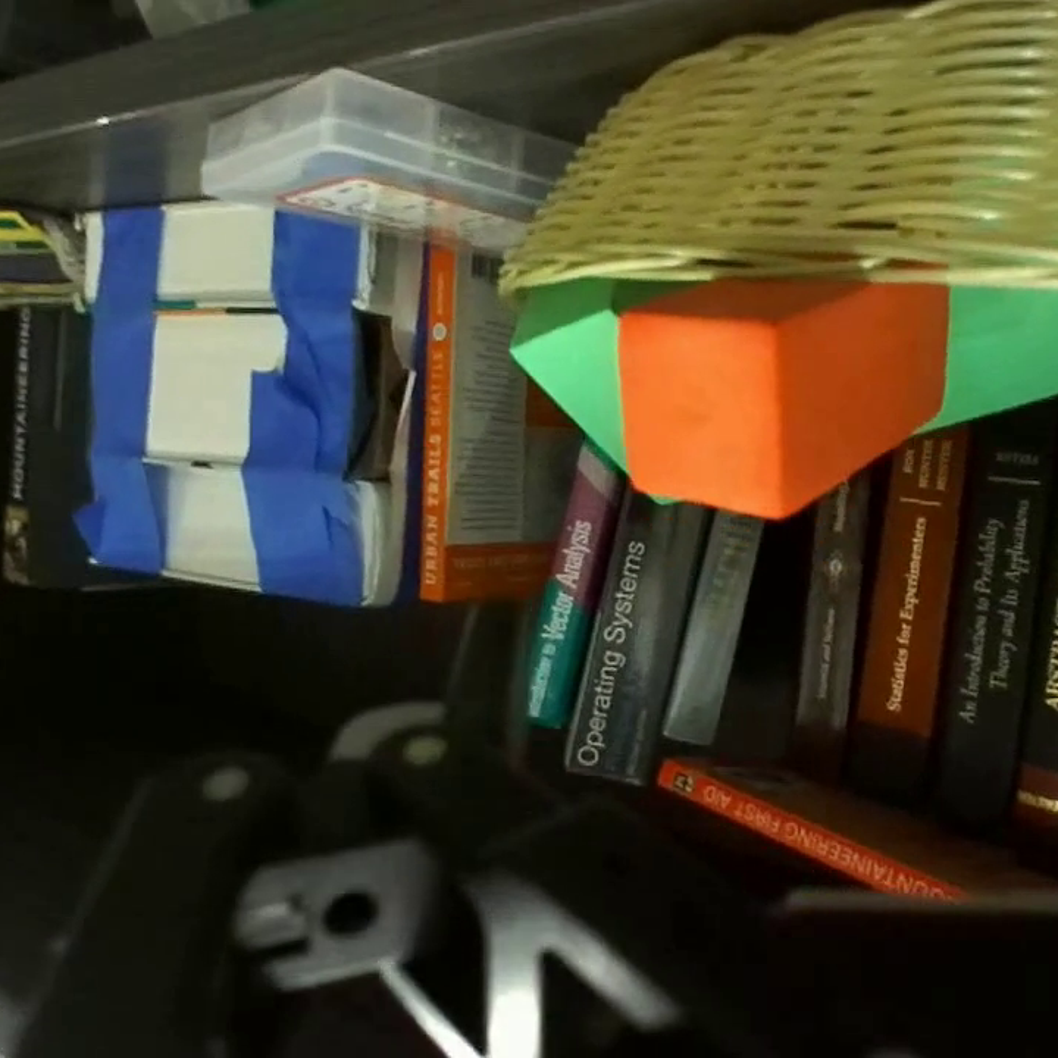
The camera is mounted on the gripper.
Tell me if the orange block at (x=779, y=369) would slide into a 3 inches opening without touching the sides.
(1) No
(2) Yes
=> 2
